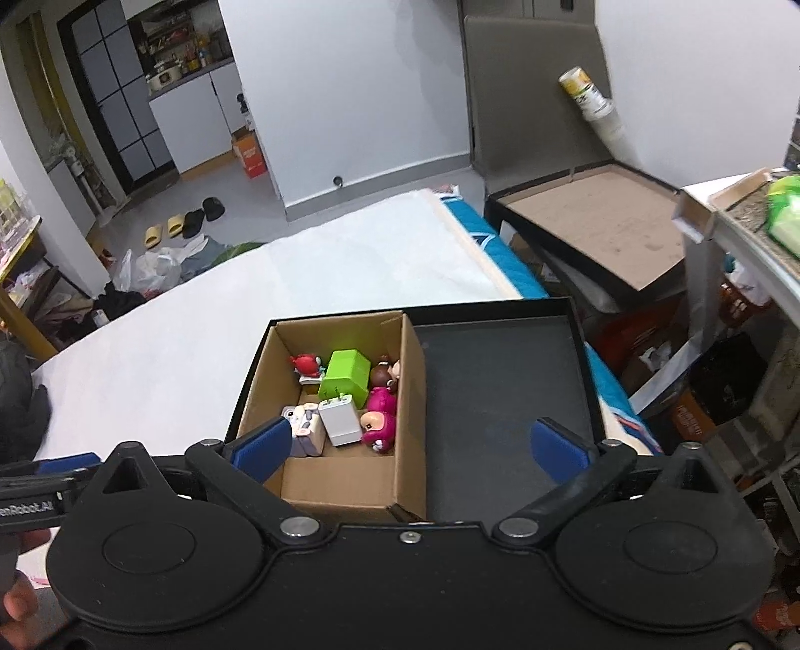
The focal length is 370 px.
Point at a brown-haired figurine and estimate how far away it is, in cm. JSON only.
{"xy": [381, 378], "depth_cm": 40.8}
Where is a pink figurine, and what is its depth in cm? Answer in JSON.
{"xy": [379, 427], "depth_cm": 36.7}
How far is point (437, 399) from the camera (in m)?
0.419
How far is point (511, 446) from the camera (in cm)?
36.9
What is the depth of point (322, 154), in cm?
146.5
